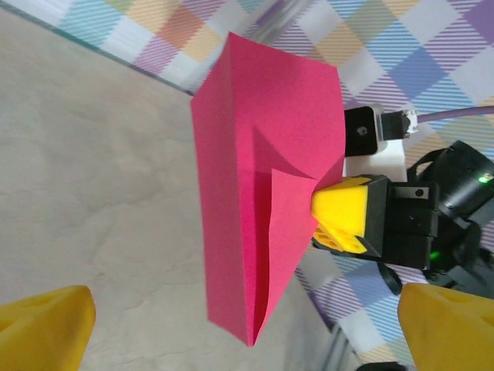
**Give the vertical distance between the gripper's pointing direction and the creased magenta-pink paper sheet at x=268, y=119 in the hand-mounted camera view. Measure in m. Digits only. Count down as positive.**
-0.028

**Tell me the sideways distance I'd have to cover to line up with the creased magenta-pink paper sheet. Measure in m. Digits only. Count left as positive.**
-0.015

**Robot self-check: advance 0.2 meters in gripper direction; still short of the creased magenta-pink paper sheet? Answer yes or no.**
No.

